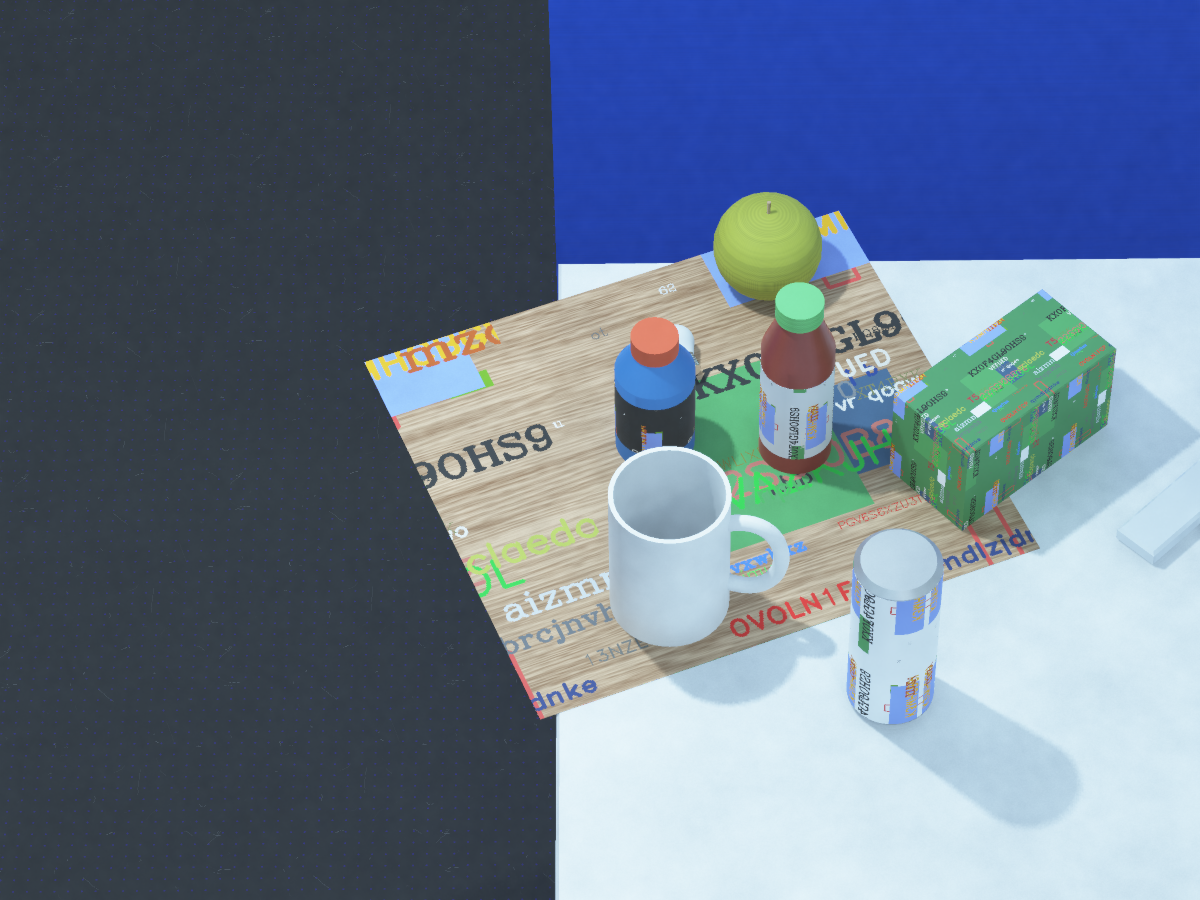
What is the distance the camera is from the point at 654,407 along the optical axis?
9.065 ft

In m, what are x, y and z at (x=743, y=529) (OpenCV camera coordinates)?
(0.086, 0.048, 2.675)

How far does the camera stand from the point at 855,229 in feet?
11.098

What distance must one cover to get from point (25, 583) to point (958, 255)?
799 millimetres

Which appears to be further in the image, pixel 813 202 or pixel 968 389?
pixel 813 202

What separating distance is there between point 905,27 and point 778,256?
0.415 meters

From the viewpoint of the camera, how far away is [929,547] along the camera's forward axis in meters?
2.605

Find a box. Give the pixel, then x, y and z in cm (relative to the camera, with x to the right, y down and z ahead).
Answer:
(1001, 409), at (24.8, -2.5, 274.2)

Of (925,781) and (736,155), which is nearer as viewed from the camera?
(925,781)

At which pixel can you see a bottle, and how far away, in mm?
[654,390], 2755 mm

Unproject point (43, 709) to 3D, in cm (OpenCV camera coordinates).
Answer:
(-43.8, 20.4, 350.0)

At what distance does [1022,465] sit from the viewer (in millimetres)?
2782

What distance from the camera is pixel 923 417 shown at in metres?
2.740

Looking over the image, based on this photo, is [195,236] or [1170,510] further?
[195,236]

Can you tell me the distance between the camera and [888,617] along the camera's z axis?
260.0 centimetres

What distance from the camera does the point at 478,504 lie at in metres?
2.798

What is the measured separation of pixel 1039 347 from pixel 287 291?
113.3 centimetres

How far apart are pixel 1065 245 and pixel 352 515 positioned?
634 millimetres

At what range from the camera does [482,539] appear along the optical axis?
2.781m
